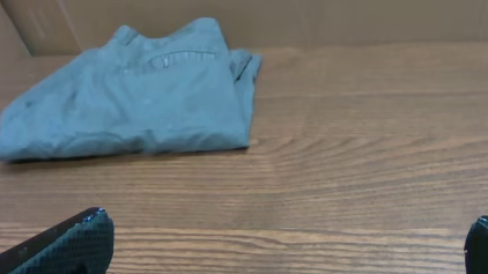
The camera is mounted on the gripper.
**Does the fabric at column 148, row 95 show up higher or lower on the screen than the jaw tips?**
higher

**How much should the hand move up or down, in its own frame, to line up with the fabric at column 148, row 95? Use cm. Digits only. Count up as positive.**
-11.8

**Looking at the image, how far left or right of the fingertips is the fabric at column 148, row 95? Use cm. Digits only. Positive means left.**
+16.9

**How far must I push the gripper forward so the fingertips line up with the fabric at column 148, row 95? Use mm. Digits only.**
325

